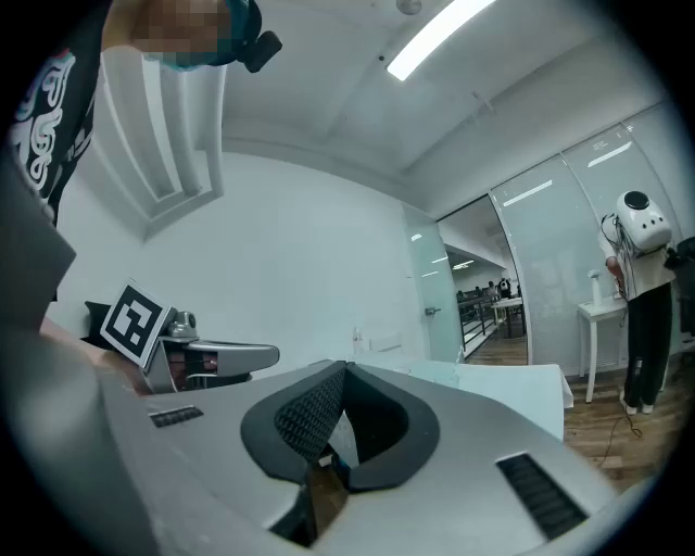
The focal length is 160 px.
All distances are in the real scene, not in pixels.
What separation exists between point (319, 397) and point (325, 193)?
5.320 ft

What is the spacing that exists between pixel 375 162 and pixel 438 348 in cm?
266.0

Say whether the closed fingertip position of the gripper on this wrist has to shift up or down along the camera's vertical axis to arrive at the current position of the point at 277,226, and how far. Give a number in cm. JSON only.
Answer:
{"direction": "up", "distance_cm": 44.0}

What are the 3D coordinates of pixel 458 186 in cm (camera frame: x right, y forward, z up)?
(157.7, 189.3, 131.2)

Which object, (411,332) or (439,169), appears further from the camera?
(439,169)

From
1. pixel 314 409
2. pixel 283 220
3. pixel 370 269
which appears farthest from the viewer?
pixel 370 269

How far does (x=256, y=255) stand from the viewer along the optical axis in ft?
3.328

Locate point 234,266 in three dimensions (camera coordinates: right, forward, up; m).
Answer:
(-0.729, 0.923, 0.074)

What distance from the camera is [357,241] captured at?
147.8 cm

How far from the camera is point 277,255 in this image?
108.7 cm

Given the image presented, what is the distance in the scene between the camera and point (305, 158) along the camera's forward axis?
1.631 m

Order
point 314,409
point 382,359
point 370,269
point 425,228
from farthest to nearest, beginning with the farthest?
point 425,228
point 370,269
point 382,359
point 314,409

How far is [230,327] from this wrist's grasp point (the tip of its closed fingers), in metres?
1.033

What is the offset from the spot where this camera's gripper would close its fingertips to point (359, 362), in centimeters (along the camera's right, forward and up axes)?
(8.3, 87.0, -48.3)

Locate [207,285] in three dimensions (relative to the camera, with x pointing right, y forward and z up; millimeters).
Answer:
(-851, 818, -42)

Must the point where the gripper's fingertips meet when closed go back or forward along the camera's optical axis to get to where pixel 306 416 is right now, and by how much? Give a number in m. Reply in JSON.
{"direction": "back", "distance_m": 0.042}

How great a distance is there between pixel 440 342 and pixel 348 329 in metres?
1.130

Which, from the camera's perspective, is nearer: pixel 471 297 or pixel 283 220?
pixel 283 220

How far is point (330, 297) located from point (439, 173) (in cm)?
254.3

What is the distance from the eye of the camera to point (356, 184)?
169.9 cm

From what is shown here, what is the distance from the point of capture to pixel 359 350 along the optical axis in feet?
3.909

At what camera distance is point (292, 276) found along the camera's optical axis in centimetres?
110.8

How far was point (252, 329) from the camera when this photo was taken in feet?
2.935

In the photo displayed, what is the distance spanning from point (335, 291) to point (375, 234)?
765 mm

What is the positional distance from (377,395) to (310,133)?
8.330 feet

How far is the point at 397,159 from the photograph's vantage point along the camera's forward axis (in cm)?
222.5
